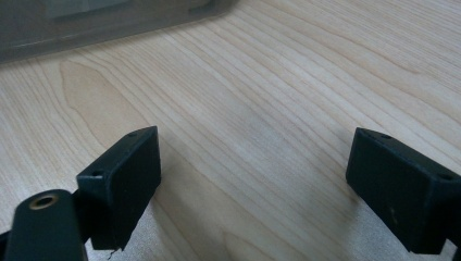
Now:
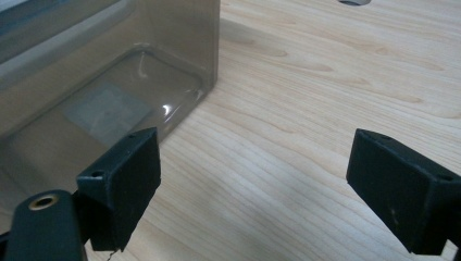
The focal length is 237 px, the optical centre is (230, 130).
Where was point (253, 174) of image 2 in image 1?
[354, 122]
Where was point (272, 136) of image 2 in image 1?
[384, 73]
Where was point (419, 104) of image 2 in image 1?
out of view
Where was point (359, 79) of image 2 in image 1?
out of view
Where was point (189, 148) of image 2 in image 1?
[256, 69]
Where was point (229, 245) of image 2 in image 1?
[312, 220]
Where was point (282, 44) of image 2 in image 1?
out of view
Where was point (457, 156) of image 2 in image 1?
out of view
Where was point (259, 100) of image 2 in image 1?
[364, 22]
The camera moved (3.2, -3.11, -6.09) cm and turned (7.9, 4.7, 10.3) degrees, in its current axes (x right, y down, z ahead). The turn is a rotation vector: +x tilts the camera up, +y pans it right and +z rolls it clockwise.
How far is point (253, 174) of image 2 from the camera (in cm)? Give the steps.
In image 1: (354, 122)
Lens distortion: small
Corrected for the turn = (354, 122) rotated by (-7.9, -4.7, -10.3) degrees = (330, 135)
Parallax in x = 330 - 253 = 77 px
Pixels from centre = 330 - 230 = 100 px
Depth = (focal length * move right - pixels from centre * move ahead) / parallax = (237 * 3.2 - 100 * (-6.09)) / 77 = (758.4 - (-609)) / 77 = 1367.4 / 77 = 17.8 cm
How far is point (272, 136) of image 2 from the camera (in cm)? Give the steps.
In image 1: (384, 73)
Lens distortion: small
Corrected for the turn = (384, 73) rotated by (-7.9, -4.7, -10.3) degrees = (345, 86)
Parallax in x = 345 - 272 = 73 px
Pixels from centre = 345 - 230 = 115 px
Depth = (focal length * move right - pixels from centre * move ahead) / parallax = (237 * 3.2 - 115 * (-6.09)) / 73 = (758.4 - (-700.35)) / 73 = 1458.75 / 73 = 20.0 cm
